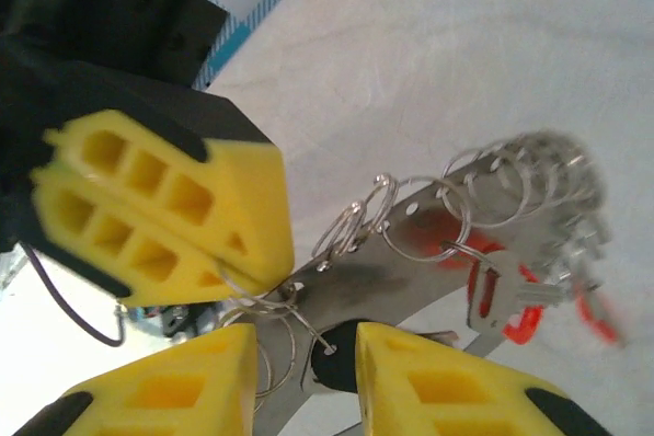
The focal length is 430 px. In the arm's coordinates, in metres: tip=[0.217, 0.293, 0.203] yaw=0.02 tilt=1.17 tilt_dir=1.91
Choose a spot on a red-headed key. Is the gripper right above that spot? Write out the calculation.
Red-headed key: at (489, 286)
Where the gripper would land: (528, 421)
Offset right in the picture ≈ 0.028 m (measured in the arm's xy plane; from this camera angle, the point appears left of the landing spot)
Offset up in the picture ≈ 0.021 m
Picture right, in the arm's axes = (cos(yaw), sin(yaw)) = (cos(0.02), sin(0.02)) = (1.000, 0.020)
Picture up, in the arm's axes = (-sin(yaw), cos(yaw)) = (-0.020, 1.000)
Move = offset right × picture right + offset up × picture up = 0.028 × (1.000, 0.020) + 0.021 × (-0.020, 1.000) = (0.028, 0.022) m
Target = tip + move = (0.217, 0.293) + (0.028, 0.022) = (0.245, 0.315) m
Length of the move = √(0.028² + 0.022²) = 0.036 m
Lined up (within 0.02 m)? 0.036 ≥ 0.02, so no
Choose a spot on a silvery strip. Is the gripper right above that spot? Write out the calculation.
Silvery strip: at (375, 289)
Where the gripper would land: (528, 421)
Offset right in the picture ≈ 0.005 m (measured in the arm's xy plane; from this camera angle, the point appears left of the landing spot)
Offset up in the picture ≈ 0.019 m
Picture right, in the arm's axes = (cos(yaw), sin(yaw)) = (cos(0.02), sin(0.02)) = (1.000, 0.020)
Picture up, in the arm's axes = (-sin(yaw), cos(yaw)) = (-0.020, 1.000)
Move = offset right × picture right + offset up × picture up = 0.005 × (1.000, 0.020) + 0.019 × (-0.020, 1.000) = (0.005, 0.019) m
Target = tip + move = (0.217, 0.293) + (0.005, 0.019) = (0.222, 0.312) m
Length of the move = √(0.005² + 0.019²) = 0.01965 m
Lined up (within 0.02 m)? 0.01965 < 0.02, so yes
